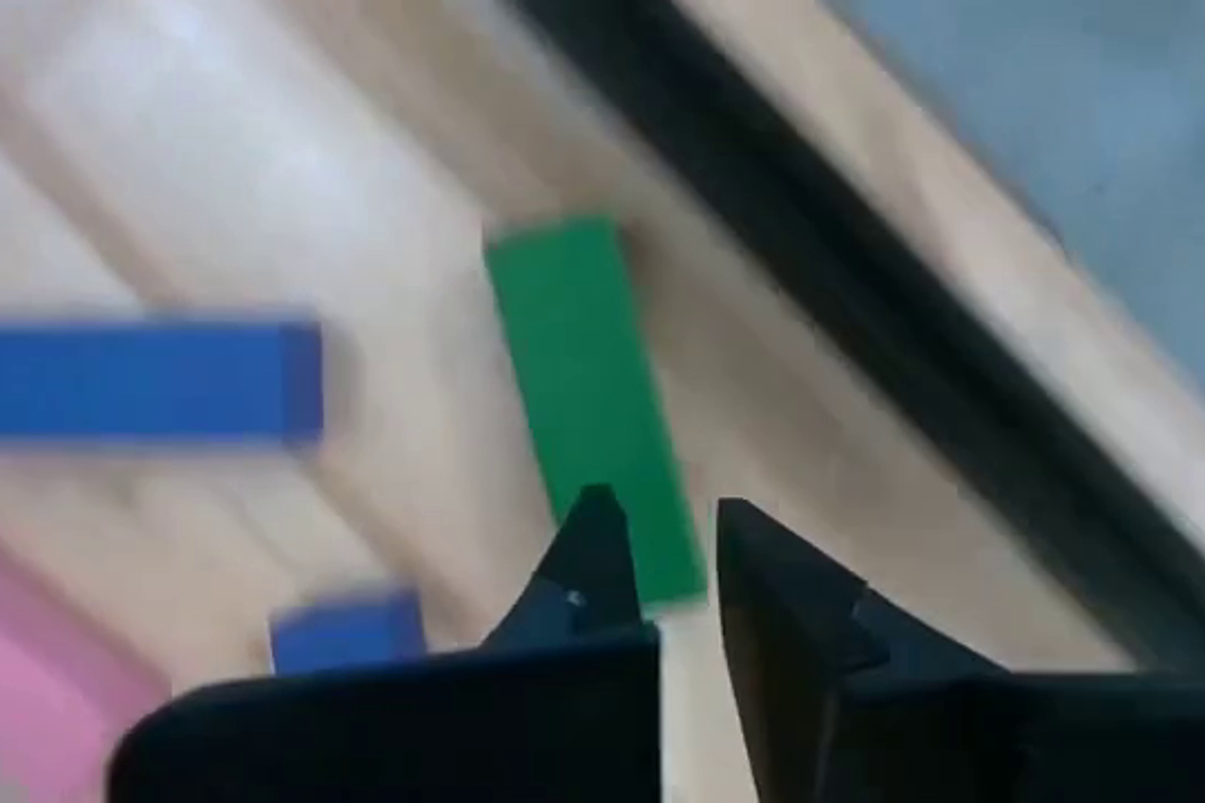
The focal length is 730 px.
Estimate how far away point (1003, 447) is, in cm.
13.8
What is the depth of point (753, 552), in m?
0.085
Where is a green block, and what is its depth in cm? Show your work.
Pixel: (587, 384)
Edge pixels: (547, 227), (646, 607)
Apparent size = sqrt((646 - 547)**2 + (607 - 227)**2) = 393 px
Real size ~ 6.9 cm
Distance from the camera = focal length * real size / apparent size = 730 * 6.9 / 393 = 12.8 cm
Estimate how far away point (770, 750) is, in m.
0.079
